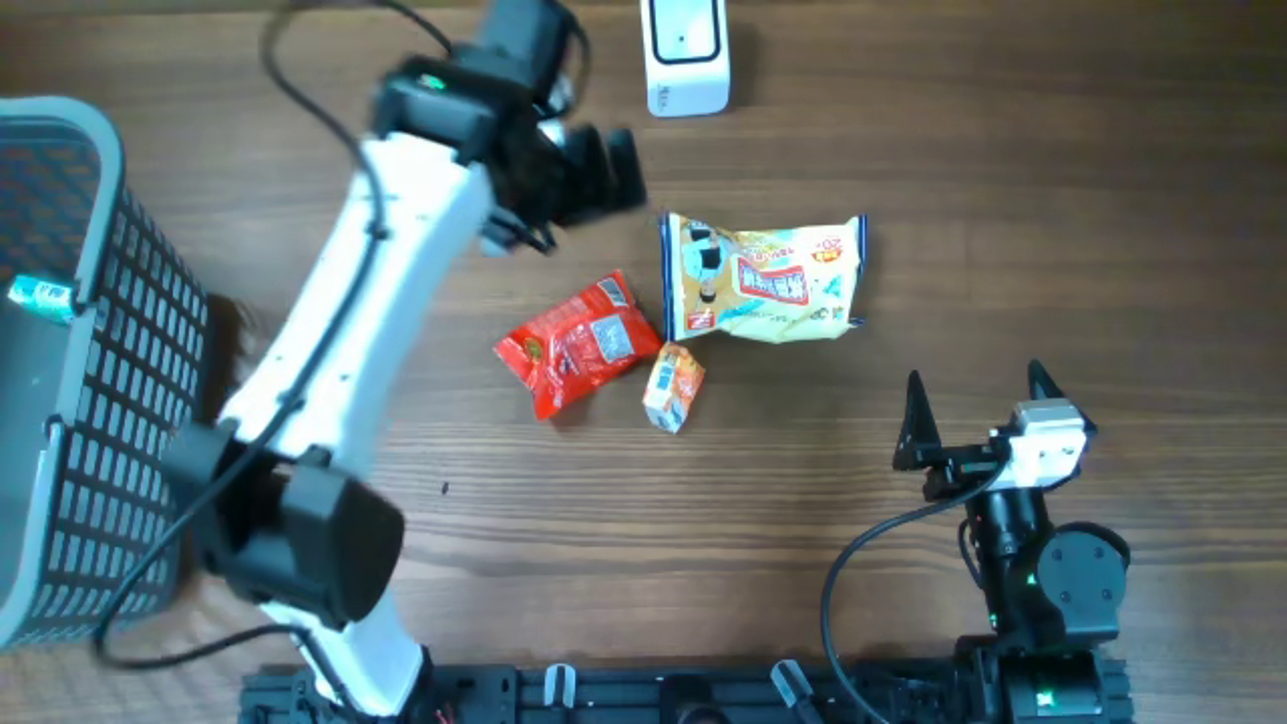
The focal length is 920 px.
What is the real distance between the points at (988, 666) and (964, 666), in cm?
6.0
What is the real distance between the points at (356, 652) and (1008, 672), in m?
0.44
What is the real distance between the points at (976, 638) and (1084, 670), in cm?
8.8
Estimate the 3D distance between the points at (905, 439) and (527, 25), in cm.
43.2
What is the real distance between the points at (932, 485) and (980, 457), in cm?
4.8
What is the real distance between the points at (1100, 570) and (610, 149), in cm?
44.4
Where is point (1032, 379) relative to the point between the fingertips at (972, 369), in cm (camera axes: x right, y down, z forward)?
4.9, 0.8, -0.1
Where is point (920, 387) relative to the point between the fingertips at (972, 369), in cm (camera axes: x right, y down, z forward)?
-4.9, 1.4, -2.0
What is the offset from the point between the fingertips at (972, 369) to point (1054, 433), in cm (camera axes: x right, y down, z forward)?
5.5, 5.0, -2.7
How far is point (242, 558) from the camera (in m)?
0.47
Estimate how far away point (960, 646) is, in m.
0.73
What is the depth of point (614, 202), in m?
0.67
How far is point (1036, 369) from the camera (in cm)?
73.9
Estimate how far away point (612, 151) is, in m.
0.69
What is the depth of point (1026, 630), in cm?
66.9
